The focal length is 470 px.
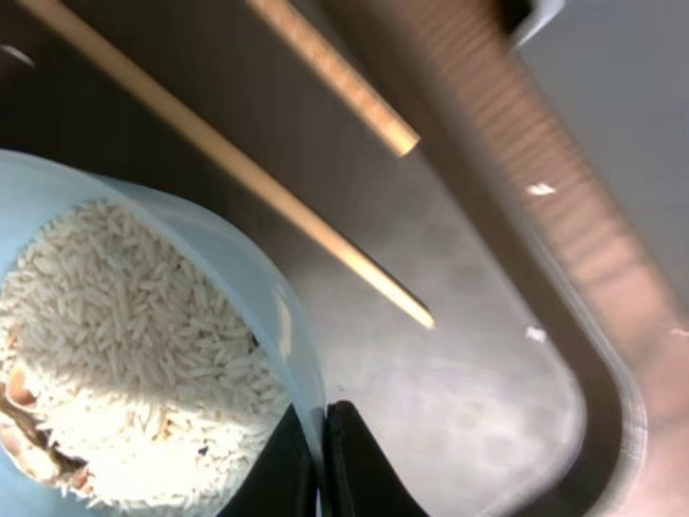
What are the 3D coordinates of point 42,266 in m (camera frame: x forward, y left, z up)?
(0.127, 0.086, -0.002)

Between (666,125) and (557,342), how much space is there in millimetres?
80

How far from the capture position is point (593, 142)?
0.153 meters

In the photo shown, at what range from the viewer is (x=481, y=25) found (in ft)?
0.500

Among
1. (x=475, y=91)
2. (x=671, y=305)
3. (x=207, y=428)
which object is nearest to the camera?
(x=207, y=428)

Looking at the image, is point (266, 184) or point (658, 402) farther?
point (658, 402)

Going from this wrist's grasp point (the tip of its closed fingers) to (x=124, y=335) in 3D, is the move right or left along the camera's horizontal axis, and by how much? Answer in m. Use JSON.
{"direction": "left", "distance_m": 0.056}

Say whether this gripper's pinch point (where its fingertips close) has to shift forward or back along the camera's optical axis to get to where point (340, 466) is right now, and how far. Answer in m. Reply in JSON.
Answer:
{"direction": "back", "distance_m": 0.029}

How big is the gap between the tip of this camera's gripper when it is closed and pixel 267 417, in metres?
0.040

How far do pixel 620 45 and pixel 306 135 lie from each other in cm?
8.9

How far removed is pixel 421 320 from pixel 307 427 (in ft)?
0.305

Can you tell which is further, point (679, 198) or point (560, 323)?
point (560, 323)

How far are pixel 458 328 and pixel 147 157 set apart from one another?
0.401ft

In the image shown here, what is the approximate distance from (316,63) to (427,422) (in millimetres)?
131

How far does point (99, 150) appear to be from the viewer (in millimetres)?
149

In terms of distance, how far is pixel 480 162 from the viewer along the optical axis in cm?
15.8

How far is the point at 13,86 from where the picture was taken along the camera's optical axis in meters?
0.144

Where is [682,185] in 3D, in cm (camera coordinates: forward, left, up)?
(13.4, -9.3, 2.0)

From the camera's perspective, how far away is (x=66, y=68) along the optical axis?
144 millimetres

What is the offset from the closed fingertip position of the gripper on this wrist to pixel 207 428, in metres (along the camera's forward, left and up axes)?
(0.039, 0.033, -0.016)

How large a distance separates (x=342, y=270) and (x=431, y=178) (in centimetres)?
4.3

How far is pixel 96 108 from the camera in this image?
0.147 m

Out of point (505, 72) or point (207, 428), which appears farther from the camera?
point (505, 72)

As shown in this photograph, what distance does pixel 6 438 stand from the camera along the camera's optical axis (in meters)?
0.132

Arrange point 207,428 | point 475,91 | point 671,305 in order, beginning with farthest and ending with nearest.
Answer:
point 671,305, point 475,91, point 207,428

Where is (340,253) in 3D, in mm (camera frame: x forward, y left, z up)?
(161, 2, 2)

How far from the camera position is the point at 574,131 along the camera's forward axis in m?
0.156
